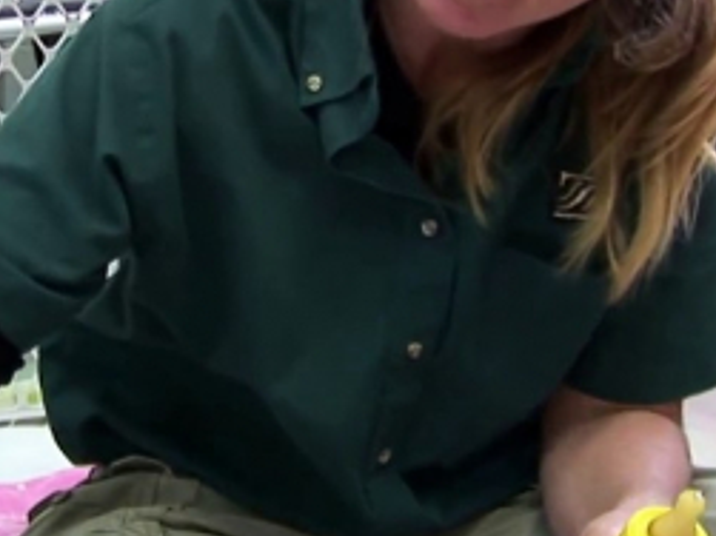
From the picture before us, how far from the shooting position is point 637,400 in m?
1.33

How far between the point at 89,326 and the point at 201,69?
235 millimetres

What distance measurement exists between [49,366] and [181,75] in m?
0.31

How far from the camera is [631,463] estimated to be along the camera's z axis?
1286mm

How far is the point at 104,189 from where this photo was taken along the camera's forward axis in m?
1.16

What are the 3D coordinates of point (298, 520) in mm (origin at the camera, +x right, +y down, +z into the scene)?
(-43, 180, 1312)

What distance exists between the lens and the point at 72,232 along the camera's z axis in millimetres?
1140

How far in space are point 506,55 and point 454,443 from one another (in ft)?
0.92

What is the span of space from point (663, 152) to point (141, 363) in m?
0.40

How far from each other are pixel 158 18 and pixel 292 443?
12.3 inches

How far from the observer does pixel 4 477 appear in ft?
6.22

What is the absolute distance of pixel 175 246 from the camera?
1.23 m

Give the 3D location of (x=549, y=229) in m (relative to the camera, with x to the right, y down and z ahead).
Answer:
(0.13, -0.03, 1.28)

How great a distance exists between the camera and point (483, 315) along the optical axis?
128cm

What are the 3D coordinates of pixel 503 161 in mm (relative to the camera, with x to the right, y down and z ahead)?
(98, -73, 1252)

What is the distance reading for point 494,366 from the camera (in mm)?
1297

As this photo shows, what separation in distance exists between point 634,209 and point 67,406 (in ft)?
1.45

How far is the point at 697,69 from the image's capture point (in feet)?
4.09
